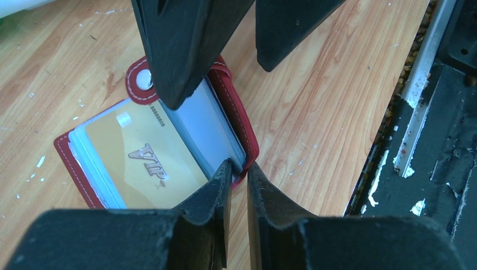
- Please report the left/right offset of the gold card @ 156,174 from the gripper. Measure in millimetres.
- Maybe 57mm to the left.
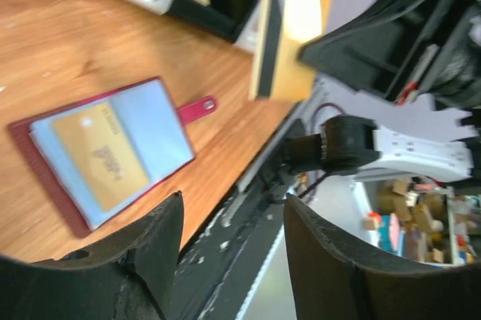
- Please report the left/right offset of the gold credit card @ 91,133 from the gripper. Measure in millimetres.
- Maybe 125mm to the left.
